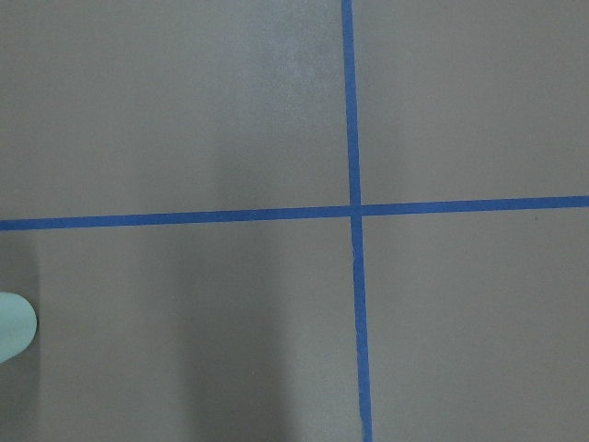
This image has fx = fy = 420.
Seen from the camera, the point at (494, 198) lies at a depth of 39.6 centimeters.
Along the camera's viewing axis, the point at (192, 227) is 39.6 centimeters out.
The camera's distance to the point at (101, 309) comes out to 39.0 centimeters.
